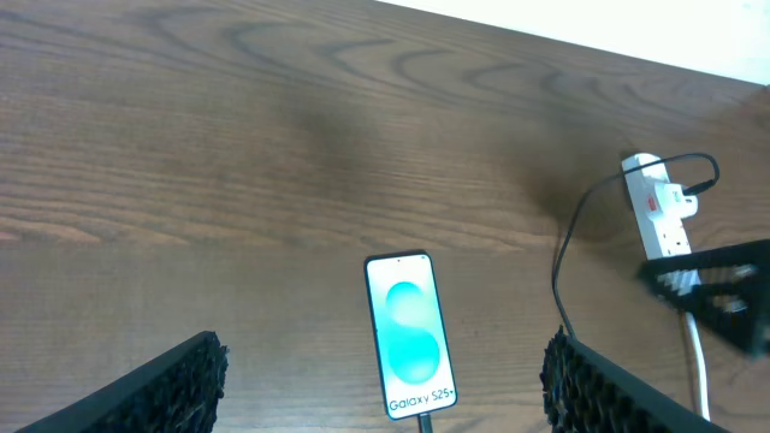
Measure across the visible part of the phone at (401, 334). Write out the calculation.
Physical size ≈ 7.5 cm
Opposite edges: (375, 339), (444, 328)
Apparent size = √((444 - 375)² + (339 - 328)²) = 70 px
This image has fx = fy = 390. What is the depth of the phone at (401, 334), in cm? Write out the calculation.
Distance from the camera = focal length × physical size / apparent size = 390 × 7.5 / 70 = 41.8 cm
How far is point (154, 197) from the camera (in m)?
0.37
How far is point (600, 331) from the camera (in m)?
0.48
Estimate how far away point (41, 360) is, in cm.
31.0
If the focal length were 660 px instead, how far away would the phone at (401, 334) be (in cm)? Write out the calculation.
Distance from the camera = focal length × physical size / apparent size = 660 × 7.5 / 70 = 70.7 cm
